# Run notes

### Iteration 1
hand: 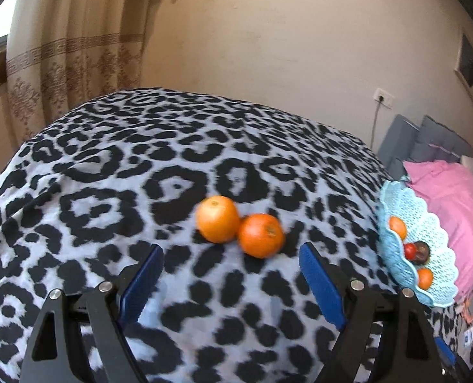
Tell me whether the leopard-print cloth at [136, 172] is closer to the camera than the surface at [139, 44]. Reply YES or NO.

YES.


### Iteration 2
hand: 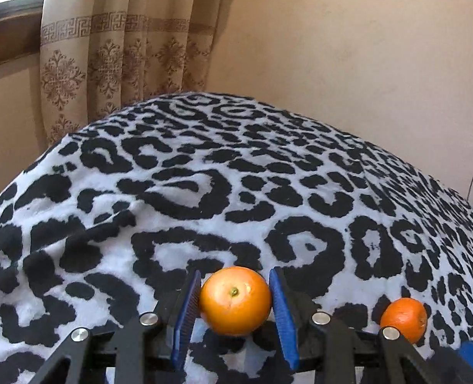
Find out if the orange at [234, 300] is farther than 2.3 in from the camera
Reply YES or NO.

YES.

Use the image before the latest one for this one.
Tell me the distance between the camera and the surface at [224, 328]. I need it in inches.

4.7


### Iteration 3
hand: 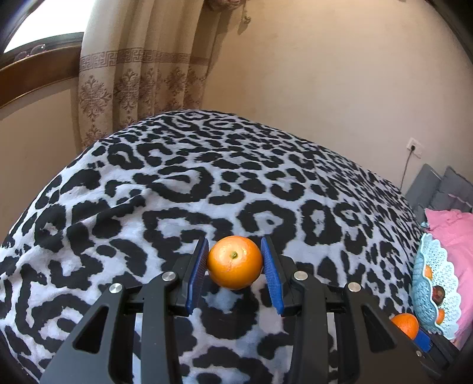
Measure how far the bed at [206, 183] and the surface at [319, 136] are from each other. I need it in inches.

40.7

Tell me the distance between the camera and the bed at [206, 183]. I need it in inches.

8.7

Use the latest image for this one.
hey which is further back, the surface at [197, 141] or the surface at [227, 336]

surface at [197, 141]


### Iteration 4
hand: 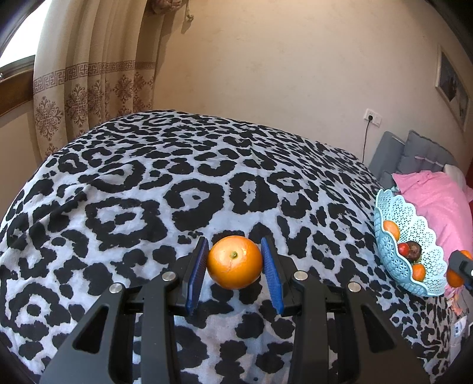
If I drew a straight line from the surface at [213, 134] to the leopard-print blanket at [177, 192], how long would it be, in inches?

7.5

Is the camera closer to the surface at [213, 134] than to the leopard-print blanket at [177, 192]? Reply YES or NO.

NO.

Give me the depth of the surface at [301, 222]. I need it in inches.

8.7


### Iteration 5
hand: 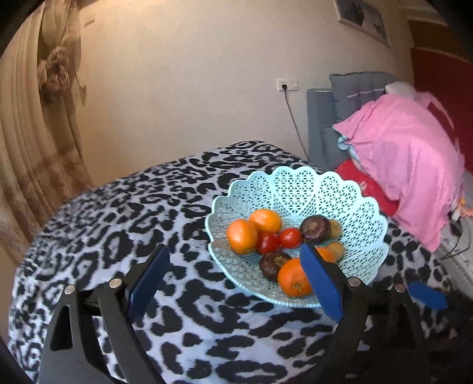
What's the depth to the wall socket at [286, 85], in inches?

43.7

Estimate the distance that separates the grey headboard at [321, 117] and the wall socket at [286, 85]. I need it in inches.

13.8

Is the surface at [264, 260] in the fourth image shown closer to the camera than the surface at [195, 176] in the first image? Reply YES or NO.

YES.


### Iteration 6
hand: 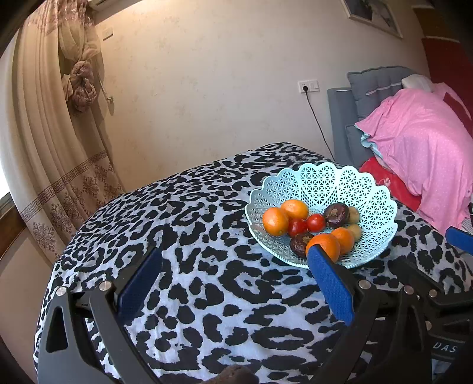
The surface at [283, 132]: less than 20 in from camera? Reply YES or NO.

NO.

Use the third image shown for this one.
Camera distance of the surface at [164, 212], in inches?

6.9

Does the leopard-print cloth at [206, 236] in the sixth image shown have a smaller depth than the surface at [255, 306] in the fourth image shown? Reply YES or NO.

NO.

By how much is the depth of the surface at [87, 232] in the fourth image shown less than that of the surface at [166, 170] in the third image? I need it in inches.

3.1

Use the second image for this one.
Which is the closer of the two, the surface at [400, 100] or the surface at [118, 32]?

surface at [118, 32]

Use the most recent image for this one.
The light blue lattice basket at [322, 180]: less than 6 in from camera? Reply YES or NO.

NO.

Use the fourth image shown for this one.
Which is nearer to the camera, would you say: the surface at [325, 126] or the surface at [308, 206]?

surface at [308, 206]

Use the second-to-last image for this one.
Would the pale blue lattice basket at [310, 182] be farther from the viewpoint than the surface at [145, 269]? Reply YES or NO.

YES.

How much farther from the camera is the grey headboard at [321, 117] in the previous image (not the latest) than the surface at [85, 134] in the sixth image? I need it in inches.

11.3

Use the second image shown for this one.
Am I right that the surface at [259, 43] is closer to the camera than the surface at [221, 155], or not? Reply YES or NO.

NO.

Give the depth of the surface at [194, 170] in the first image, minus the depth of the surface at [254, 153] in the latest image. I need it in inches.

-13.0

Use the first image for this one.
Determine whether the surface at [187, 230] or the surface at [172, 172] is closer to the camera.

surface at [187, 230]

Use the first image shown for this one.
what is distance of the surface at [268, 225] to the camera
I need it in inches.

6.3

